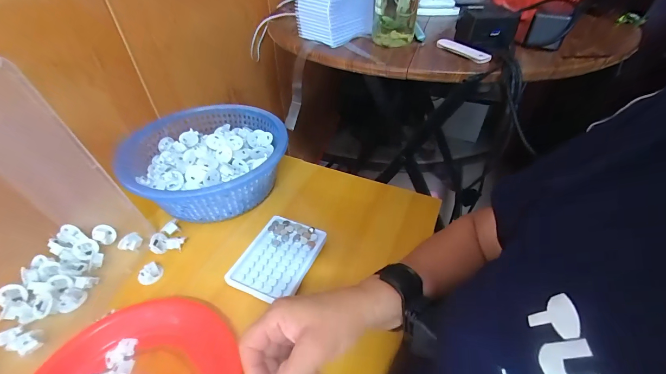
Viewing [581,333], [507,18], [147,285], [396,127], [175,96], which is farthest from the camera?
[396,127]

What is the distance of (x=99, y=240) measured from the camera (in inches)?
18.53

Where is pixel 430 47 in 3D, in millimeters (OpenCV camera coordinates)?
(170, -241, 522)

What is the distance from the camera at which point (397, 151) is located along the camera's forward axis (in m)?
1.323

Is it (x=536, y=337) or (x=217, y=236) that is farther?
(x=217, y=236)

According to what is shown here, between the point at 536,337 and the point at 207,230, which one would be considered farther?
the point at 207,230

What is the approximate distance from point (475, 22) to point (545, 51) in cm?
12.5

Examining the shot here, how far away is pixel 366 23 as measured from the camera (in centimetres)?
57.1

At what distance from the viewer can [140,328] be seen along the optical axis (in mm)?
382

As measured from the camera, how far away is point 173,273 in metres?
0.453

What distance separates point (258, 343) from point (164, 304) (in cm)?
20.8

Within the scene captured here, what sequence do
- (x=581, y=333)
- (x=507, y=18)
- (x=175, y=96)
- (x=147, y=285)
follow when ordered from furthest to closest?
(x=175, y=96) > (x=507, y=18) > (x=147, y=285) > (x=581, y=333)

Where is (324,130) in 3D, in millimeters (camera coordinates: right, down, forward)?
(-37, -253, 1343)

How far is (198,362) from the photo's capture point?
1.157 feet

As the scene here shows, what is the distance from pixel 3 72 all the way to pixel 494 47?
64.3 cm

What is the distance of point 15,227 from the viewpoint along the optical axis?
467 mm

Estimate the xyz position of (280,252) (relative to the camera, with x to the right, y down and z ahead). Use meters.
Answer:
(-0.079, 0.099, 0.452)

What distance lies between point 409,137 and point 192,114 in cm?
91.2

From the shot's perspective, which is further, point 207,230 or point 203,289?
point 207,230

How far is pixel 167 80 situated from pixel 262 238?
1.464 feet

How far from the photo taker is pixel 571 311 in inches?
6.59

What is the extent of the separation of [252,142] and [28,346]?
41.7 centimetres

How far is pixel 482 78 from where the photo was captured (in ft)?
1.418
